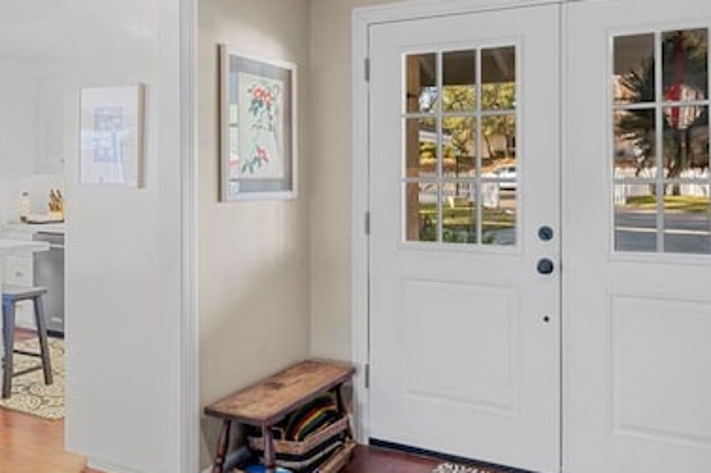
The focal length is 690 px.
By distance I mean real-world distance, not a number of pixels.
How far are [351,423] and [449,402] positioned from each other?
1.78ft

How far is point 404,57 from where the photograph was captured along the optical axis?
3341mm

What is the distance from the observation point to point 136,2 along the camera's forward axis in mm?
2950

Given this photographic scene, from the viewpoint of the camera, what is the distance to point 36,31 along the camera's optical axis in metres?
5.17

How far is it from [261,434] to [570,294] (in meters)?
1.50

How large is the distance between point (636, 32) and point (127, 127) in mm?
2232

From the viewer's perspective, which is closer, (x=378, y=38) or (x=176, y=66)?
(x=176, y=66)

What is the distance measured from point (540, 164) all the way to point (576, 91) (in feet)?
1.17

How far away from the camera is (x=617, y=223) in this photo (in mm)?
2931

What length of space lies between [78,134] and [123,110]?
0.35 metres

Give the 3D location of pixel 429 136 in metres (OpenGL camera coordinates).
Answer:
(0.36, 0.49, -3.31)

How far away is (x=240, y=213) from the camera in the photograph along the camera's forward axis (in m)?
3.14

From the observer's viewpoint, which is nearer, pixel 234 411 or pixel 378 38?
pixel 234 411

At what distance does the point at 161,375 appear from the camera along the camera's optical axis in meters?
2.89

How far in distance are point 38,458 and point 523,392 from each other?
2.35m

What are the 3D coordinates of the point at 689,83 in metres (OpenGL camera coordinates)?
(1.37, 0.63, -2.75)

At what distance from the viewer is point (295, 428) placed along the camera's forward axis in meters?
3.03

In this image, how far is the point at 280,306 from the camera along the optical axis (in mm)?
3454

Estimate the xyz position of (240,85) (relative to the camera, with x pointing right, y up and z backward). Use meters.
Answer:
(-0.52, 0.69, -3.07)

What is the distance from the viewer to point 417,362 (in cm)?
342
